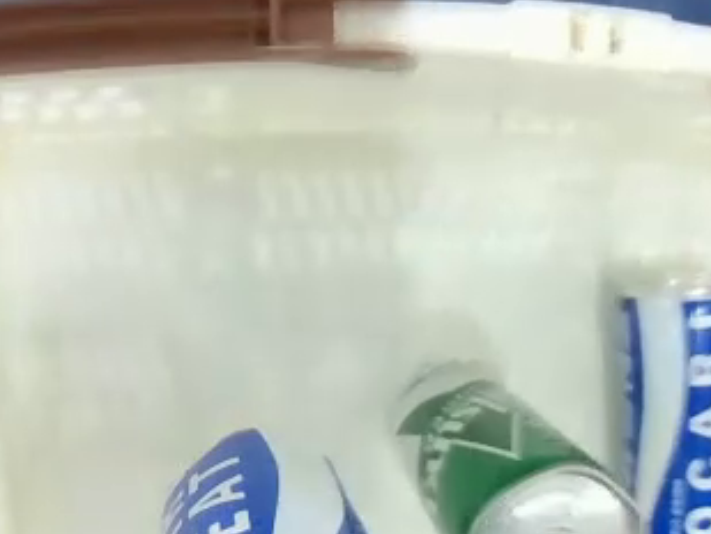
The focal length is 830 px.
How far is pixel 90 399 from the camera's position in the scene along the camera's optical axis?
0.329 meters

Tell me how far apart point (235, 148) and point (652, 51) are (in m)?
0.209

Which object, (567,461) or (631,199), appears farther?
(631,199)

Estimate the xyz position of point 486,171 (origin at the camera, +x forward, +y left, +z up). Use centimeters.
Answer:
(33.8, -5.4, 4.0)

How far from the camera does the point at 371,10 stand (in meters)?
0.137

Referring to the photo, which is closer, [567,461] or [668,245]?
[567,461]

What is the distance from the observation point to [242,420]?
1.103ft

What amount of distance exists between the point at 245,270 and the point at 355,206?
5.1cm

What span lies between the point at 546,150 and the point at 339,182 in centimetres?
8.7

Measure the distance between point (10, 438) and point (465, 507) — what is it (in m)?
0.204

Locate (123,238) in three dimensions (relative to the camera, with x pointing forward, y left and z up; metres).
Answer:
(0.325, 0.092, 0.013)

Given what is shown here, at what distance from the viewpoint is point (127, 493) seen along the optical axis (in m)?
0.334

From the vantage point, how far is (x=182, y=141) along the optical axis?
324 millimetres

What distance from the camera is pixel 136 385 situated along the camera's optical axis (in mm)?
331

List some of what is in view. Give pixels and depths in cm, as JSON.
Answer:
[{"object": "cans", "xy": [523, 493], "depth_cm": 21.2}]

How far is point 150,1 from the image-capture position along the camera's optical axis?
128 millimetres

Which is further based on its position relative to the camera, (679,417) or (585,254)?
(585,254)

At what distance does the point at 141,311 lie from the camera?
0.329 m
